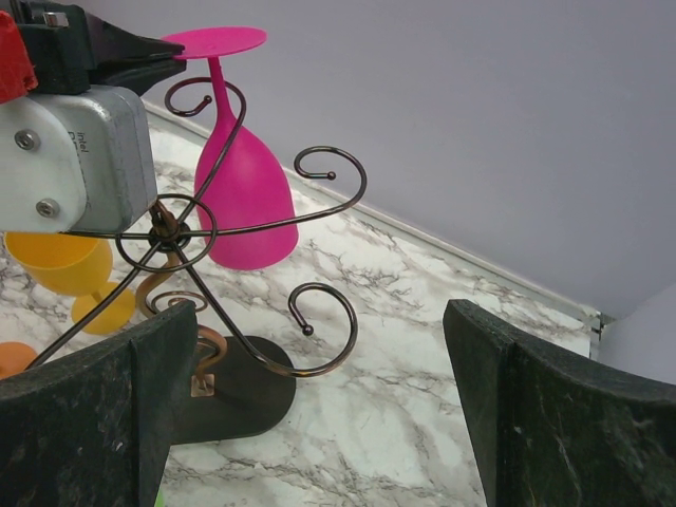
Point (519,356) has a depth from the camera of 3.7 in.
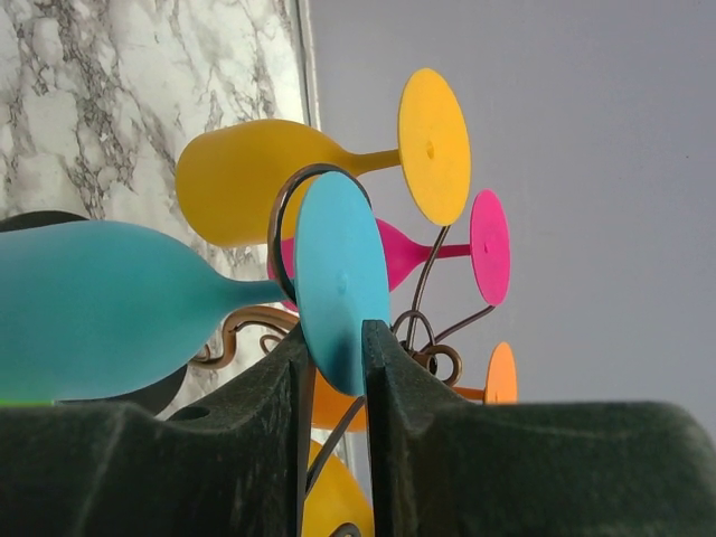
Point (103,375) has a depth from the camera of 5.4 in.
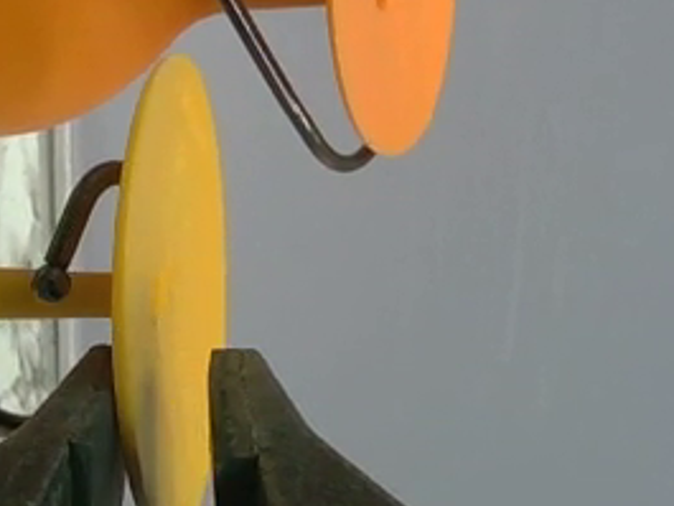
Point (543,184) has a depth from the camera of 21.2 in.
